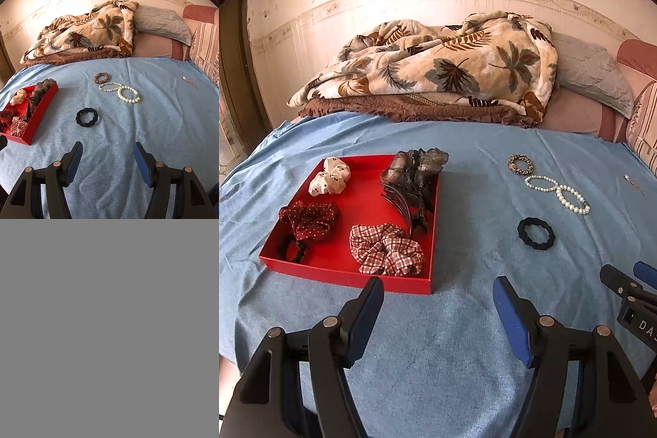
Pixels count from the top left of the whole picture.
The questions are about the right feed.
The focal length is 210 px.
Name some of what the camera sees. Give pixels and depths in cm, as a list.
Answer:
- red tray [346, 275]: 19.4 cm

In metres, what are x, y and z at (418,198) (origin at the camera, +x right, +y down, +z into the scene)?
(-0.025, -0.027, 0.272)

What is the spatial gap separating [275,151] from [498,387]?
76.6 cm

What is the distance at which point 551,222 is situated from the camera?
287 mm

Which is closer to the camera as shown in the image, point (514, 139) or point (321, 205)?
point (321, 205)

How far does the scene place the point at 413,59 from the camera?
466 mm

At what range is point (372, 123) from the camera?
52.9cm

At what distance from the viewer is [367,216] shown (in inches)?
11.46

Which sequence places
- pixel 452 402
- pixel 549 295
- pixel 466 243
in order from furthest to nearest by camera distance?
pixel 466 243 > pixel 549 295 > pixel 452 402

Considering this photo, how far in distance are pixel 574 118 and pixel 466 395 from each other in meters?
0.767

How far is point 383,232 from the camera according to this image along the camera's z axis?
0.232 m

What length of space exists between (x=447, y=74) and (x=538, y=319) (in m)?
0.562

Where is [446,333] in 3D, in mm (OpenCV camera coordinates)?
(8, 113, 182)

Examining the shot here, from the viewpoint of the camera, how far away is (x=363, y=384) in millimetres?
144

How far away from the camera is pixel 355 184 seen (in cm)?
34.1

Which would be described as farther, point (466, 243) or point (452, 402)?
point (466, 243)

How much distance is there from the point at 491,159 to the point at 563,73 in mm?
407

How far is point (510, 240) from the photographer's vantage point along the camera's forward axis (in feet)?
0.871
